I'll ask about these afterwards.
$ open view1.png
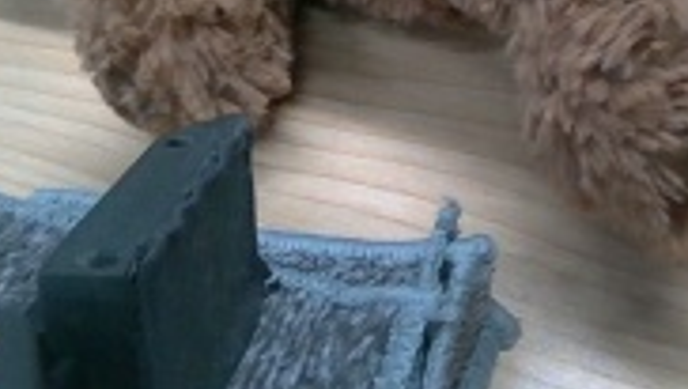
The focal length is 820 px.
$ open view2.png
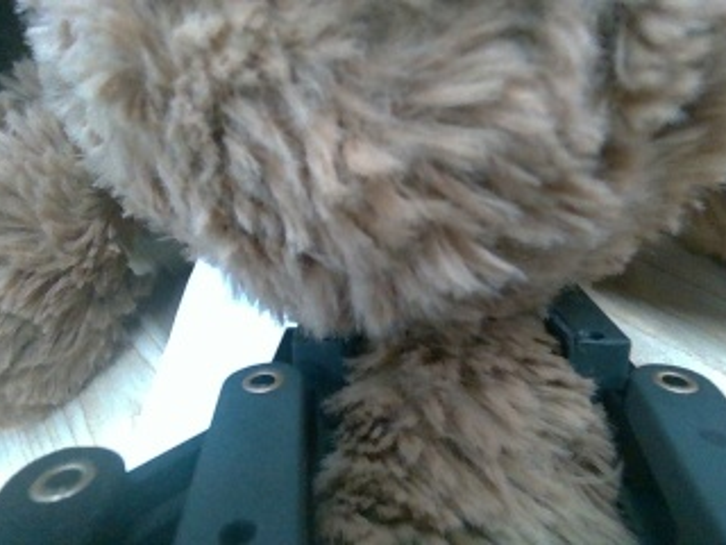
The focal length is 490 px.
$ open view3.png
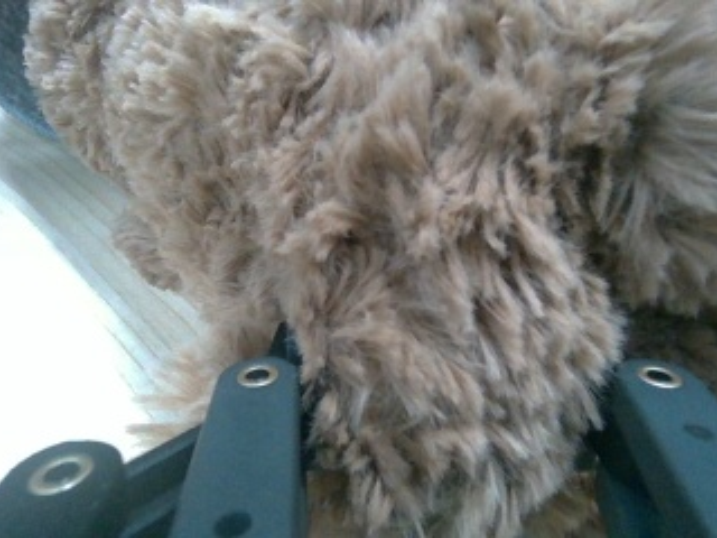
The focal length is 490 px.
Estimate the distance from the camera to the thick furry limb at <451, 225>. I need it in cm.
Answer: 6.9 cm
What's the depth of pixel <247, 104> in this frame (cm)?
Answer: 8.2 cm
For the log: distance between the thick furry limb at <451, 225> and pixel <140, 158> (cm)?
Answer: 6.2 cm
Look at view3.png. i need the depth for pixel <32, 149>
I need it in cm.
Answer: 25.0 cm
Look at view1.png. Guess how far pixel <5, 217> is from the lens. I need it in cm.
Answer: 20.3 cm
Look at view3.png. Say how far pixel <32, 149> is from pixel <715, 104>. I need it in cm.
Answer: 28.3 cm
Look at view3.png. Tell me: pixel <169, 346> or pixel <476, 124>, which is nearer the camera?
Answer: pixel <476, 124>
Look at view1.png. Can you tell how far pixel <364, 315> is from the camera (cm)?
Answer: 15.6 cm
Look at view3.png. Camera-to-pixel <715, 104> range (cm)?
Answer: 6.4 cm
